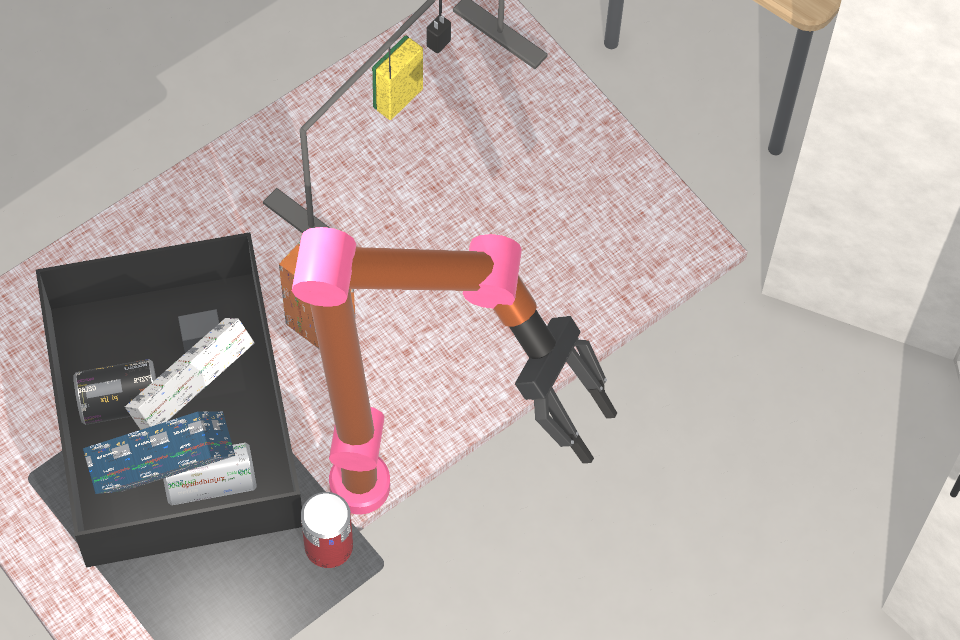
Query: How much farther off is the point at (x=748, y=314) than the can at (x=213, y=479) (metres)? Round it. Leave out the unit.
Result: 1.2
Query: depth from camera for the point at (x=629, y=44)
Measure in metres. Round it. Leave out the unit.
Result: 4.8
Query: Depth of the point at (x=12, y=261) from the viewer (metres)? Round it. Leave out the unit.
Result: 4.5
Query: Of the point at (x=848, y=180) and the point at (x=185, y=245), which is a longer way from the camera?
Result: point at (x=848, y=180)
